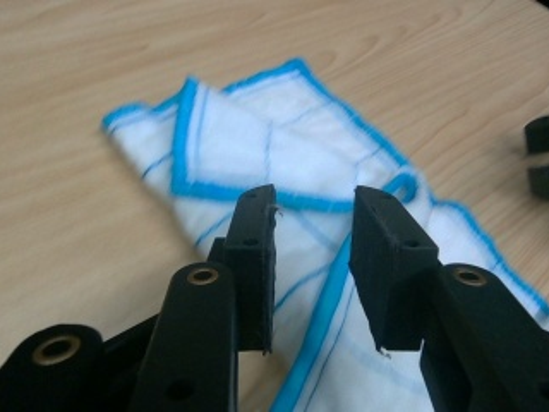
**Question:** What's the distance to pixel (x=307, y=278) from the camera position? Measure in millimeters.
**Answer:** 158

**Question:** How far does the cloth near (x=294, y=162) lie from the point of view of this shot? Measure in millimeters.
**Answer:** 184

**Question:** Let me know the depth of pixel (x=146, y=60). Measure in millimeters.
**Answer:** 240

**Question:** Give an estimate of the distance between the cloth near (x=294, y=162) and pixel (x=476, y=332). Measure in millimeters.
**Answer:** 135

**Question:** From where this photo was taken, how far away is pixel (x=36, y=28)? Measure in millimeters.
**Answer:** 242

